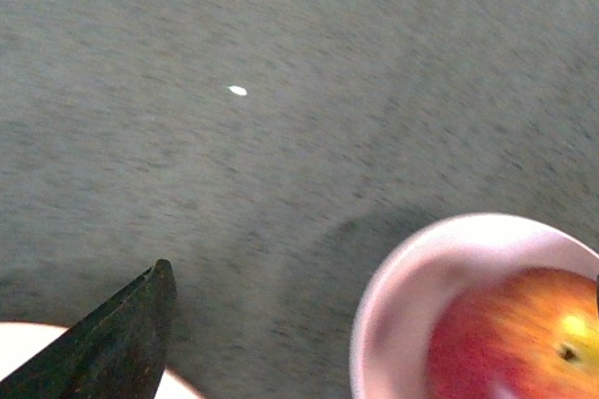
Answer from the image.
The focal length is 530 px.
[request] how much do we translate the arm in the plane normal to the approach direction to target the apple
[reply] 0.049 m to the right / 0.067 m down.
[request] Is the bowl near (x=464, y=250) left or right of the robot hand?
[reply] Right.
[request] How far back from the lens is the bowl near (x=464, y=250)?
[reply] Approx. 0.228 m.
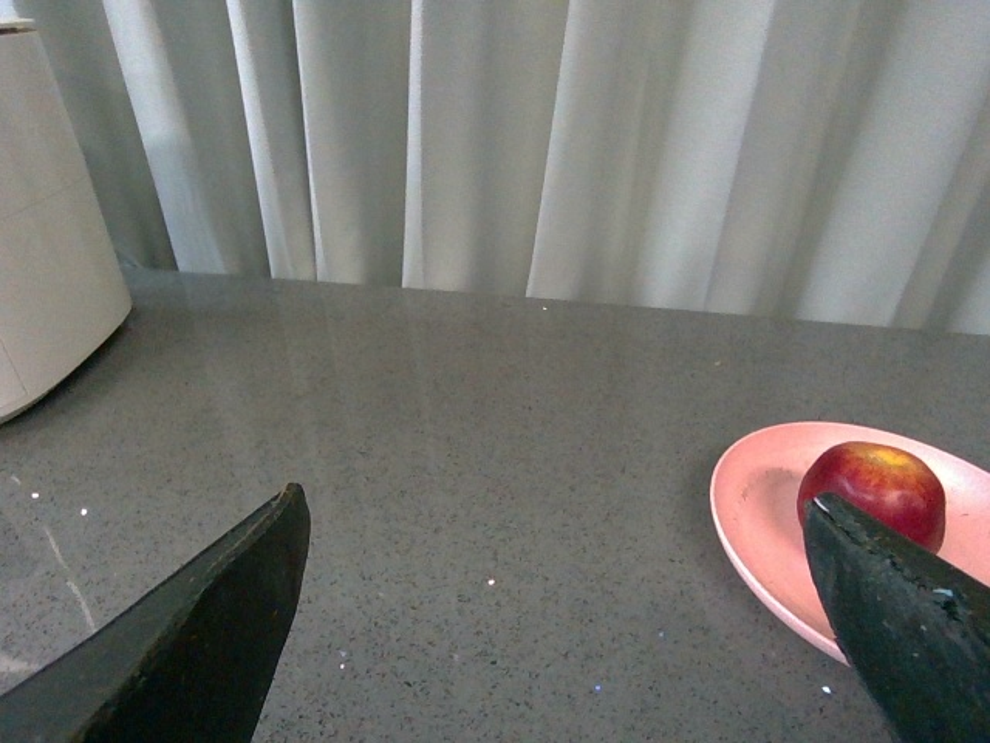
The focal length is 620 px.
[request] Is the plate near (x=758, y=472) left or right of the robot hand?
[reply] Right.
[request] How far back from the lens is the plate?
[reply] Approx. 0.462 m.
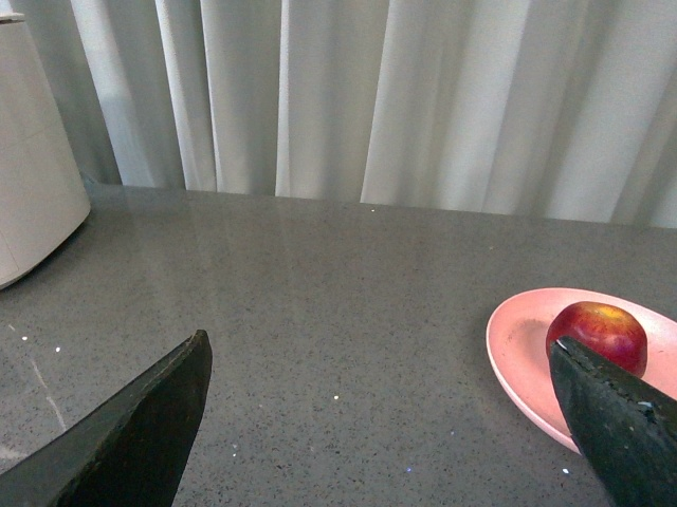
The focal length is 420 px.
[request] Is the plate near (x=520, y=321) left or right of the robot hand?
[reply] Right.
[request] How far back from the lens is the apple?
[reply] Approx. 0.362 m.
